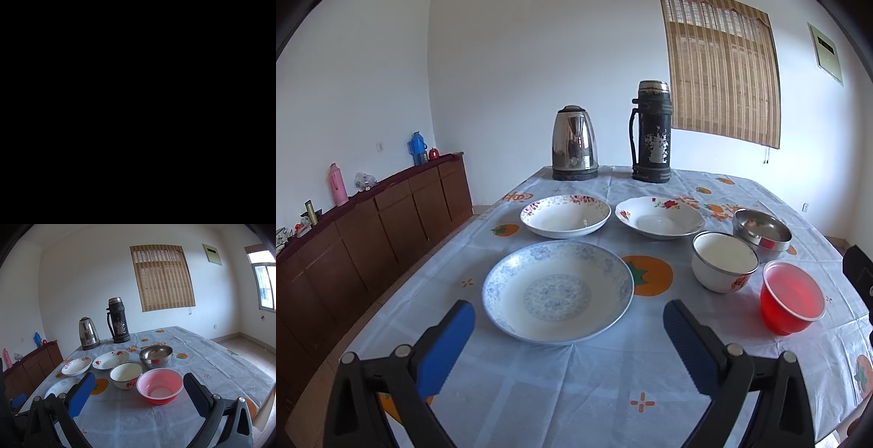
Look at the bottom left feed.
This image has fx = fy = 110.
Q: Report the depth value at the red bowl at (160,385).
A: The camera is 28.7 centimetres from the red bowl at (160,385).
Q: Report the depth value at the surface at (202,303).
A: The camera is 197.4 centimetres from the surface at (202,303).
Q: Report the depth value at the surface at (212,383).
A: The camera is 24.2 centimetres from the surface at (212,383).
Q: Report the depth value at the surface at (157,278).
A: The camera is 182.5 centimetres from the surface at (157,278).
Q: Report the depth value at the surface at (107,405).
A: The camera is 24.6 centimetres from the surface at (107,405).
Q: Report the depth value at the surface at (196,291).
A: The camera is 189.7 centimetres from the surface at (196,291).
